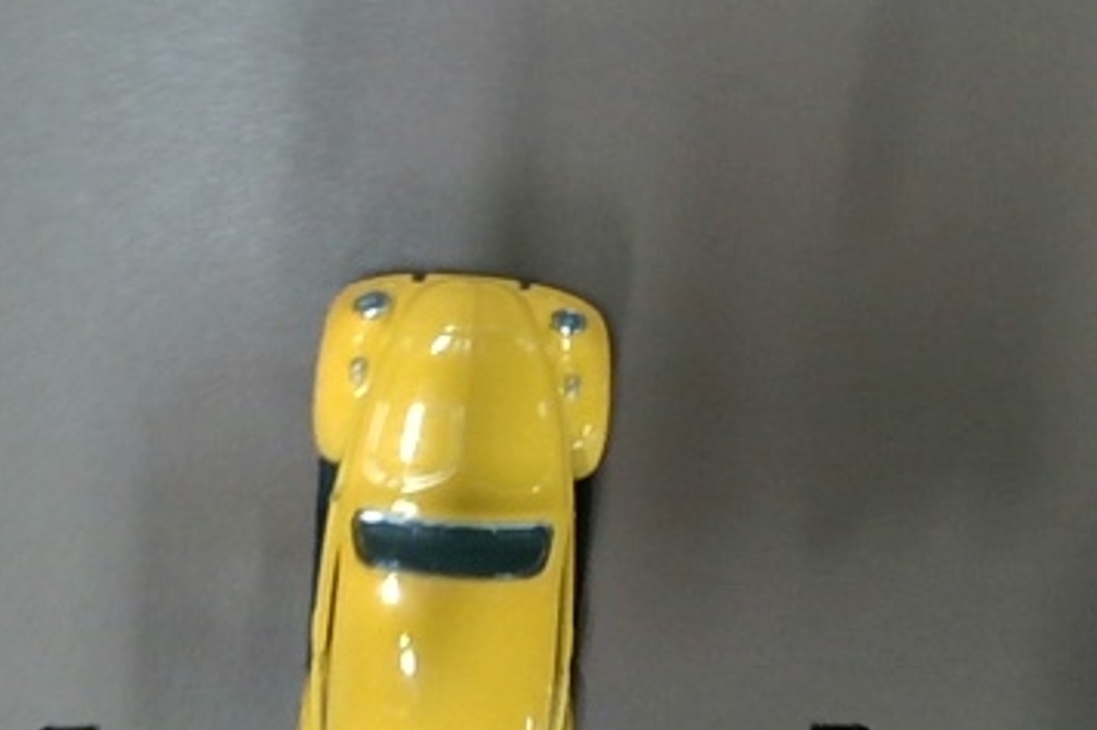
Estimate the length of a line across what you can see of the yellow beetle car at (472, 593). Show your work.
Actual size ≈ 4.1 cm
Edge pixels: (314, 586), (576, 599)
Apparent size = √((576 - 314)² + (599 - 586)²) = 262 px
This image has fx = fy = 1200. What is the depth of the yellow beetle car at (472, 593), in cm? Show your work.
Depth = focal length × actual size / apparent size = 1200 × 4.1 / 262 = 18.8 cm
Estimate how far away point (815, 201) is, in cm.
20.4
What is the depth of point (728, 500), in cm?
21.0
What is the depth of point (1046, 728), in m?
0.219
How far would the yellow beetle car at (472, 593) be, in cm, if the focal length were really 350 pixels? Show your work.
Depth = focal length × actual size / apparent size = 350 × 4.1 / 262 = 5.5 cm
